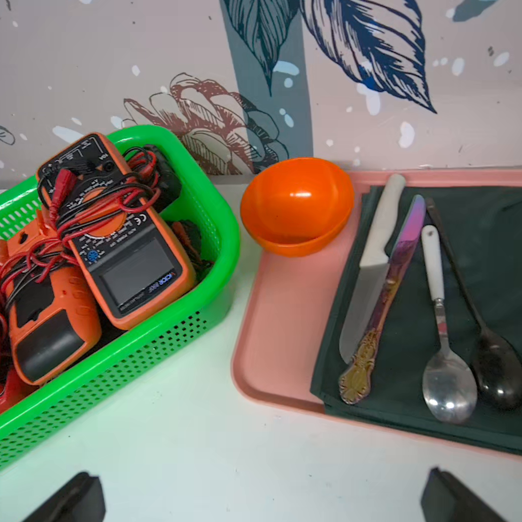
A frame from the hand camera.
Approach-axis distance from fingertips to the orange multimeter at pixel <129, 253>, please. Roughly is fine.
Approximately 211 millimetres

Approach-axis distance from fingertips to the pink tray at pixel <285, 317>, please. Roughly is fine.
Approximately 228 millimetres

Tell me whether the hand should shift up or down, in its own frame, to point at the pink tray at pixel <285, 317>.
Down

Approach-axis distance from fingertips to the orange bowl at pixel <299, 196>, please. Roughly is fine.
Approximately 315 millimetres

